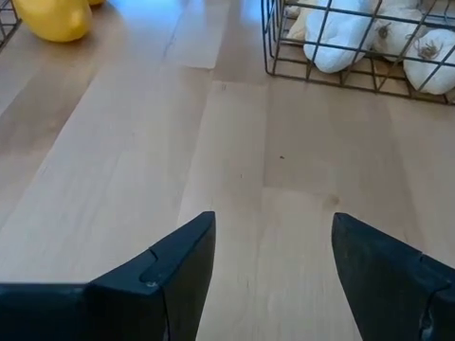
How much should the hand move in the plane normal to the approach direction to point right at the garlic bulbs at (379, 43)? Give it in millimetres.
right: 108 and up: 71
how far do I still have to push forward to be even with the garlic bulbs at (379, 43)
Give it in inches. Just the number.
7.3
